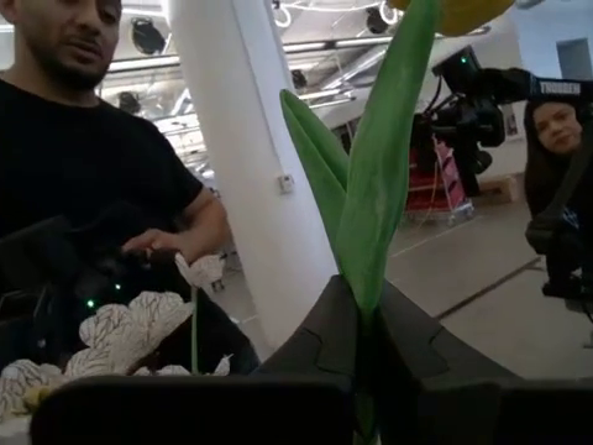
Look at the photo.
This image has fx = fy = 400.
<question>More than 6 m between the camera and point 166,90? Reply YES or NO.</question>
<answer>NO.</answer>
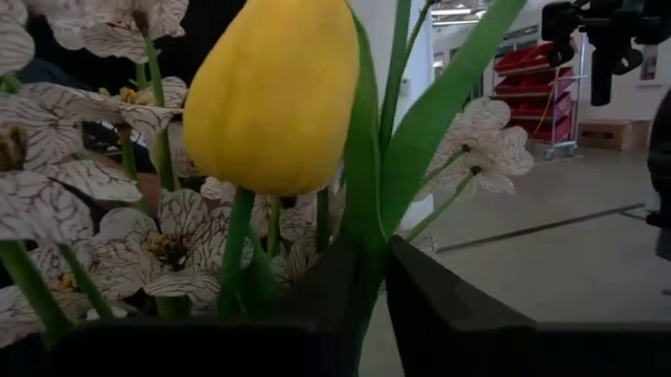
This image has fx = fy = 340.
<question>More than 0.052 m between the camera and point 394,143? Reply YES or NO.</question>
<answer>YES.</answer>
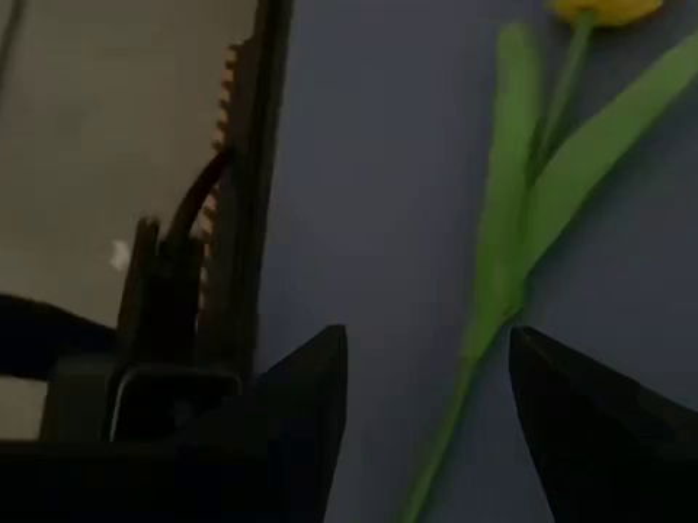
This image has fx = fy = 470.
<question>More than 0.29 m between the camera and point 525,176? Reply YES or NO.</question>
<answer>NO.</answer>
